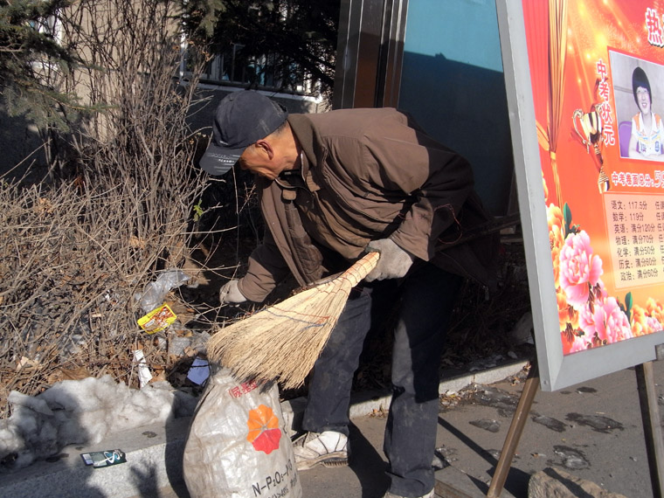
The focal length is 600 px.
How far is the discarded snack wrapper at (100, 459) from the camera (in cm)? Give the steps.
Edges: (83, 461), (126, 456)
True span ≈ 19.6 cm
Apparent span = √((126 − 83)² + (461 − 456)²) = 43 px
Depth = focal length × true span ÷ apparent span = 600 × 19.6 ÷ 43 = 273.5 cm
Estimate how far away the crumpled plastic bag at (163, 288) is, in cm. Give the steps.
Edges: (139, 306), (182, 271)
True span ≈ 34.7 cm
Apparent span = √((182 − 139)² + (306 − 271)²) = 55 px
Depth = focal length × true span ÷ apparent span = 600 × 34.7 ÷ 55 = 378.5 cm
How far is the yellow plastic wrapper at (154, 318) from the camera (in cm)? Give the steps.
Edges: (142, 330), (172, 310)
True span ≈ 20.3 cm
Apparent span = √((172 − 142)² + (330 − 310)²) = 36 px
Depth = focal length × true span ÷ apparent span = 600 × 20.3 ÷ 36 = 338.3 cm
